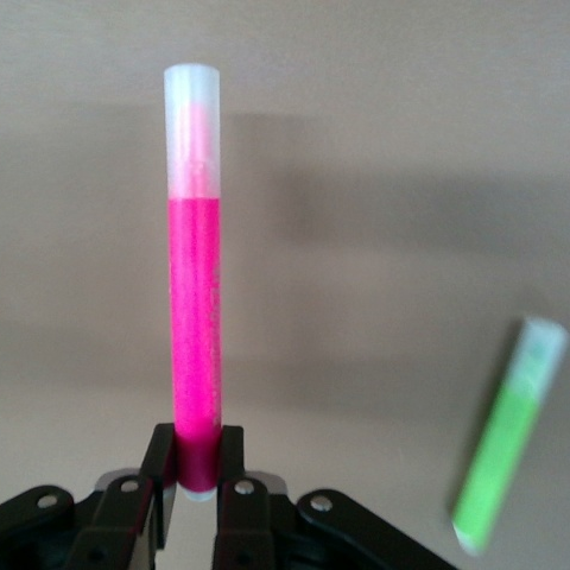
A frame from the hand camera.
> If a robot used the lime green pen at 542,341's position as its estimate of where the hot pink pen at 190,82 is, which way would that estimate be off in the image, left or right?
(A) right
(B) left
A
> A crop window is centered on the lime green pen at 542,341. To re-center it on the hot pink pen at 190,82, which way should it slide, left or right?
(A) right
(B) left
B
